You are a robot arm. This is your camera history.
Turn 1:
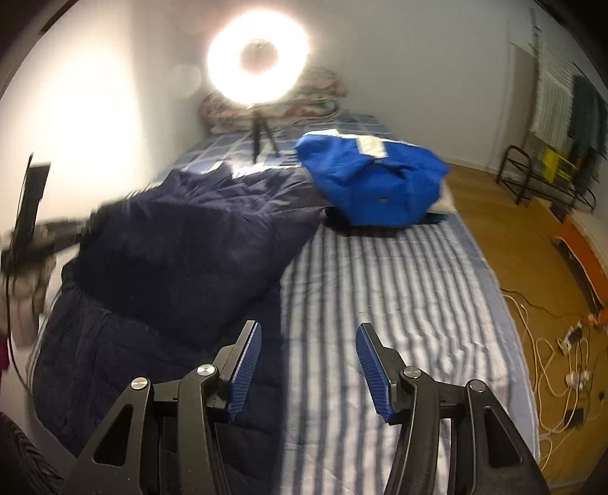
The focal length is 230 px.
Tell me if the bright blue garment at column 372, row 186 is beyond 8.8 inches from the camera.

yes

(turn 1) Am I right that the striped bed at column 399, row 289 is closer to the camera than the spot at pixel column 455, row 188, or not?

yes

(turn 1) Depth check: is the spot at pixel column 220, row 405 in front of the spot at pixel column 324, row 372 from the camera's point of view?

yes

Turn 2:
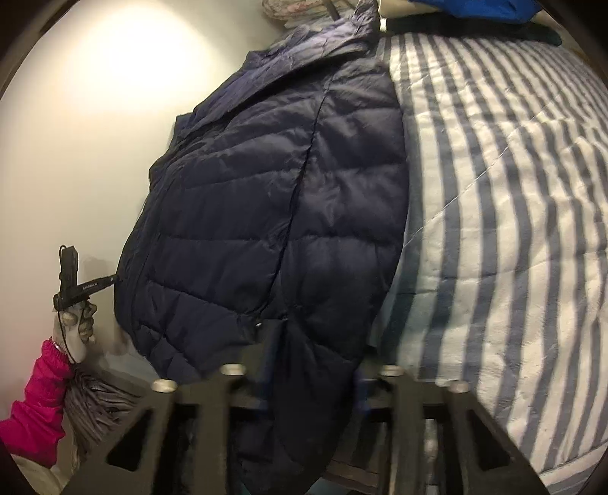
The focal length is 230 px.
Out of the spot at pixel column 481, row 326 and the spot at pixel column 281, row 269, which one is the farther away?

spot at pixel column 281, row 269

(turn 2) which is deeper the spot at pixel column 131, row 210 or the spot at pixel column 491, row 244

spot at pixel column 131, row 210

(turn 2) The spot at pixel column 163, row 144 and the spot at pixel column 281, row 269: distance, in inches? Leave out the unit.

23.7

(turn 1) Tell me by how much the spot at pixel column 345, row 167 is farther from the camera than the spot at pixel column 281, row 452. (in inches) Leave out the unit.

8.4

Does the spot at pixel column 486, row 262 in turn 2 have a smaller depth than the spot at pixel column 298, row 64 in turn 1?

yes

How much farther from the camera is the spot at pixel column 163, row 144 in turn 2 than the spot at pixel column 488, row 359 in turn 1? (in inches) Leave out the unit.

10.5

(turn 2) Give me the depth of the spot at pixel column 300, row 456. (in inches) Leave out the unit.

3.5

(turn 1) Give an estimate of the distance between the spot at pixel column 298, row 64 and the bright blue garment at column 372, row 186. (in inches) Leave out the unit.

19.3

